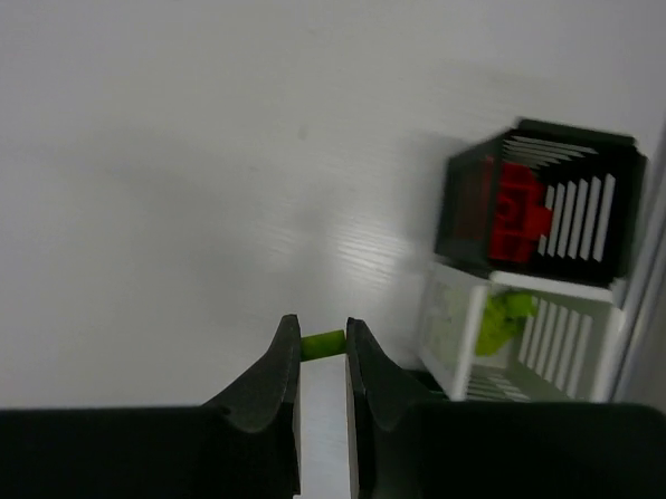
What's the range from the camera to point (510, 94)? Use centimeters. 33.7 cm
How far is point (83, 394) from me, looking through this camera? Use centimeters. 33.3 cm
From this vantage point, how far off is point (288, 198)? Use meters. 0.333 m
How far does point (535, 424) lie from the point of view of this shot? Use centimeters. 3.3 cm
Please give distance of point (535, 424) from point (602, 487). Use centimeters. 0.6 cm
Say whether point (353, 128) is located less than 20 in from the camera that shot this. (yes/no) Yes
